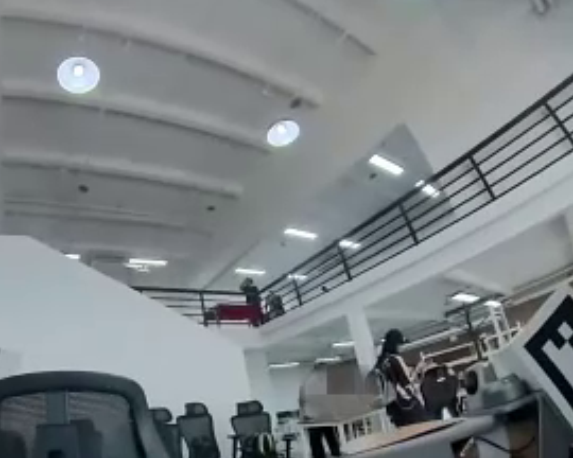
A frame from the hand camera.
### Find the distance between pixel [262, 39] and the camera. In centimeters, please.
519.0

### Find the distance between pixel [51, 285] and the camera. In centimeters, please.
324.3

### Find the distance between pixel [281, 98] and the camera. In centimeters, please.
639.3

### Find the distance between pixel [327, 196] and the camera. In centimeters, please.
831.2

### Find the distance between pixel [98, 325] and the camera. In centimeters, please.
337.8

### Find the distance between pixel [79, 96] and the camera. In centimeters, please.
470.8

